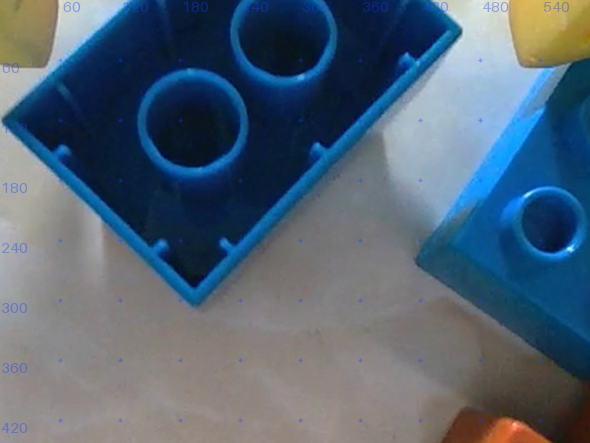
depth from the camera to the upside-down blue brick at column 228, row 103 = 8.2 centimeters
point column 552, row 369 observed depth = 10.0 centimeters
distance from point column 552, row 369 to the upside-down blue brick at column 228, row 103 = 6.4 centimeters
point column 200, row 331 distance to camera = 9.7 centimeters
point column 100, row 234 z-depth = 9.8 centimeters
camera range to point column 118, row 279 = 9.7 centimeters
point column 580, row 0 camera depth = 7.6 centimeters
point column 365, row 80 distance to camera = 9.5 centimeters
